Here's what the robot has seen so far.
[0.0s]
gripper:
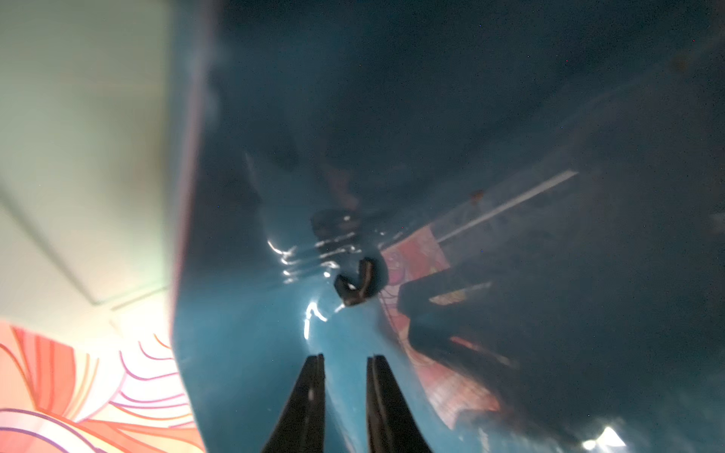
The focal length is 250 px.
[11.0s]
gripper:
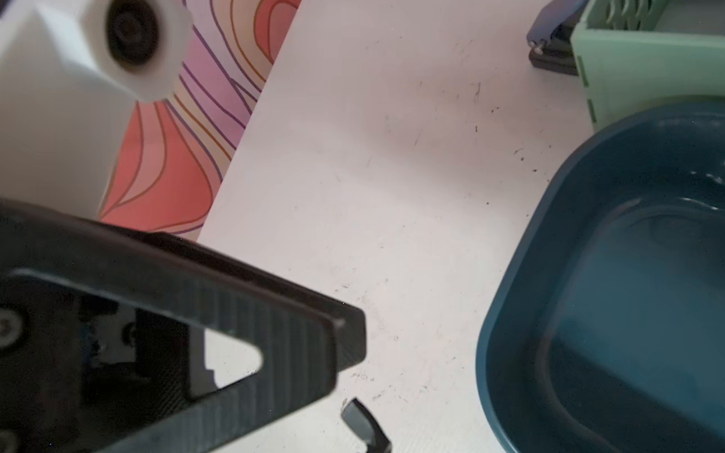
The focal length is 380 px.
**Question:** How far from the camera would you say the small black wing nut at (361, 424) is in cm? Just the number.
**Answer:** 9.8

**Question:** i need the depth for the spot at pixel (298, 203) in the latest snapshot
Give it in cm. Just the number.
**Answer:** 40.9

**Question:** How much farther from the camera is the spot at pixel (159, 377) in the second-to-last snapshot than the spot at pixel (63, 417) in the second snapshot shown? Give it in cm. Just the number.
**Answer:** 37.8

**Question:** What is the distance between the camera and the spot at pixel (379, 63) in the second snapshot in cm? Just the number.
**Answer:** 39.3

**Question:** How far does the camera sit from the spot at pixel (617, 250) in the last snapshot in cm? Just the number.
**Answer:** 21.2

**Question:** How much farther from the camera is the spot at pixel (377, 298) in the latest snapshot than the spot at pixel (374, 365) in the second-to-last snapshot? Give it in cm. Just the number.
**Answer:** 22.9

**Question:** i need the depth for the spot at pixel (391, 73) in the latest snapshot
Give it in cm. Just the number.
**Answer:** 37.7

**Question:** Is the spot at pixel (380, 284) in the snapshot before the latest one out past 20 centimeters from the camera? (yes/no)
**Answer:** no

